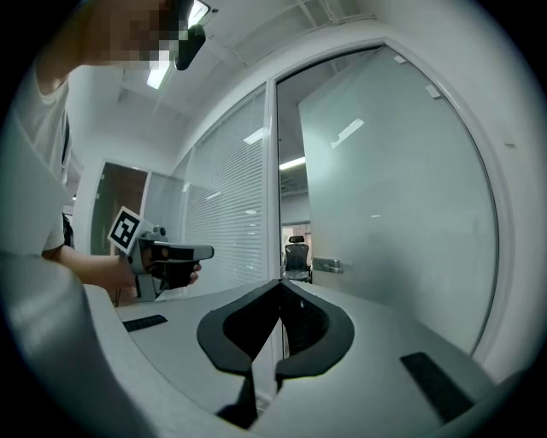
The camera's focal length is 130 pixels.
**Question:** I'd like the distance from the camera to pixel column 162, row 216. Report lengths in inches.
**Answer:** 78.1 inches

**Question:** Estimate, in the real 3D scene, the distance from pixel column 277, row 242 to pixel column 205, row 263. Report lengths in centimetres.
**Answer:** 64.5 centimetres

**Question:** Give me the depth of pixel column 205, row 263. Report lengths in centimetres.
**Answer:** 85.4 centimetres

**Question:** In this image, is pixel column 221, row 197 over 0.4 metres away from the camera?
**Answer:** Yep

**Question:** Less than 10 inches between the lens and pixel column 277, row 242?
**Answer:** Nope

